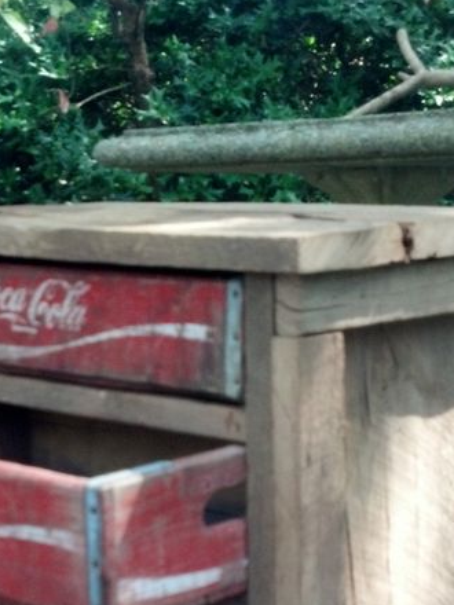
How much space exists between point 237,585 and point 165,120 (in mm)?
5132

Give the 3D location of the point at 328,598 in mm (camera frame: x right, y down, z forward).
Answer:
(139, 405, 2074)

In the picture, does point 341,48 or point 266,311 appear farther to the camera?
point 341,48

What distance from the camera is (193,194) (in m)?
6.93

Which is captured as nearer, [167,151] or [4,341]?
[4,341]

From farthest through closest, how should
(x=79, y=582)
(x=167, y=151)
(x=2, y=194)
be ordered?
(x=2, y=194) > (x=167, y=151) > (x=79, y=582)

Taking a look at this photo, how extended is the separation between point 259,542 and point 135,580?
0.23 metres

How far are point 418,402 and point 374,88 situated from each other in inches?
218

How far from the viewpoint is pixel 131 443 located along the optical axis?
2.51 metres

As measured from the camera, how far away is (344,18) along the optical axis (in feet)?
23.9

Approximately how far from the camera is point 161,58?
737cm

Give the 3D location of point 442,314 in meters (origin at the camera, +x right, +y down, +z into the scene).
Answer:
(0.31, 0.02, 2.23)

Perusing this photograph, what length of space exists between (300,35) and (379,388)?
217 inches

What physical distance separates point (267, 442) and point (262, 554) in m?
0.16

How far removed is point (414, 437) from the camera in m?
2.24

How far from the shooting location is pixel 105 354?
7.17 feet

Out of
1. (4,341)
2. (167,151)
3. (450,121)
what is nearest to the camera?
(4,341)

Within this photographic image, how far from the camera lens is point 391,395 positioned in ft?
7.21

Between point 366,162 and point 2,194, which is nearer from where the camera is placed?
point 366,162

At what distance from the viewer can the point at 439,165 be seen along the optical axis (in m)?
4.14

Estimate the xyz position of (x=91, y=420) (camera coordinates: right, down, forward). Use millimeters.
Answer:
(-230, 199, 2576)

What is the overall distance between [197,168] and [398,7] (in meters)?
3.29

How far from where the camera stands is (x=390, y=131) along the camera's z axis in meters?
3.64
